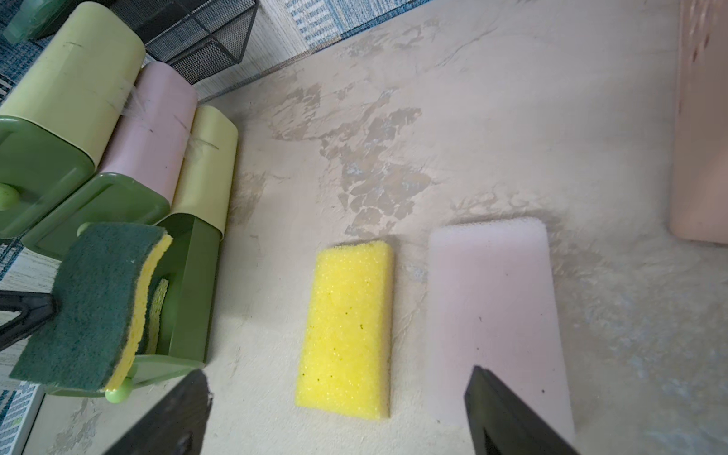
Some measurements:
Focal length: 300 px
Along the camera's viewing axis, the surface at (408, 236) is 267 mm out.
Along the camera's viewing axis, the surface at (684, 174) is 169 mm out.
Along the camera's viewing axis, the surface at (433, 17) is 382 mm out.
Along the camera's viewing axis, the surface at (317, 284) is 264 mm out.
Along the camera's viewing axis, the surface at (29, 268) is 523 mm out.
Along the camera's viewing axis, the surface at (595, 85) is 246 mm out.
